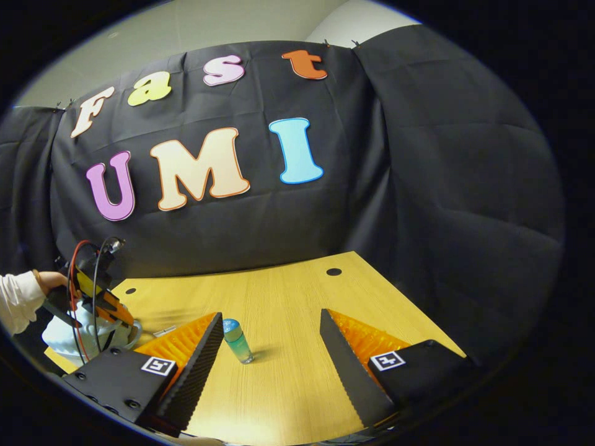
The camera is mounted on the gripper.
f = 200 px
<question>How far away from the viewer does the tabletop at x=282, y=310 sit? [mm] Use a full sentence.</question>
<answer>In this image, the depth of the tabletop at x=282, y=310 is roughly 512 millimeters.</answer>
<question>What's the camera's distance to the spot at pixel x=372, y=368? [mm] Use a full sentence.</question>
<answer>The distance from the camera to the spot at pixel x=372, y=368 is 65 millimeters.</answer>
<question>How far into the scene is the small bottle at x=237, y=341, counting from the camera? [mm] Use a full sentence.</question>
<answer>The camera's distance to the small bottle at x=237, y=341 comes out to 286 millimeters.</answer>
